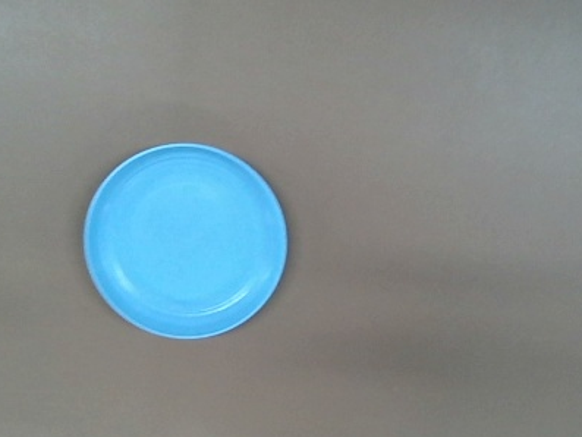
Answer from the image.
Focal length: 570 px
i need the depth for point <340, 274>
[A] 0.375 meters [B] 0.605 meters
B
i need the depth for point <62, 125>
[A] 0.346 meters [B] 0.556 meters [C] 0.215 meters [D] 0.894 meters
B
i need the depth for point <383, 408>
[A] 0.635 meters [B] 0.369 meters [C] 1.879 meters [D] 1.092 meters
A
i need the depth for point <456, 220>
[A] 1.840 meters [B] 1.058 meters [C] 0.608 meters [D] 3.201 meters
C
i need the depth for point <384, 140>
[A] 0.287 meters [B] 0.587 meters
B
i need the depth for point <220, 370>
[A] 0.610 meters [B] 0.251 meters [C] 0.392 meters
A
